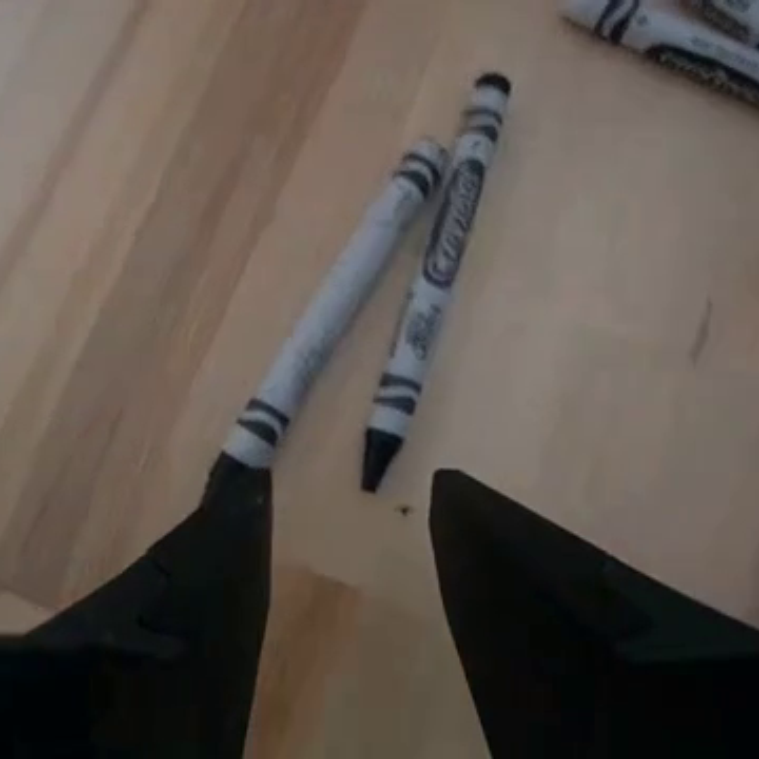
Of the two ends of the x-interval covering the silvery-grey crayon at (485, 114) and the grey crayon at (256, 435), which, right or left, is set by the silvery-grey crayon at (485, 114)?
right
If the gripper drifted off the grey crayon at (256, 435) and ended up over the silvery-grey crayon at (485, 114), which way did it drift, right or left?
right
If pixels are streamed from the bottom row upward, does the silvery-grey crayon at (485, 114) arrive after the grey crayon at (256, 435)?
yes
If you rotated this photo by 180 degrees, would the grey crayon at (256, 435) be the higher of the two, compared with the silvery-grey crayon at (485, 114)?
yes
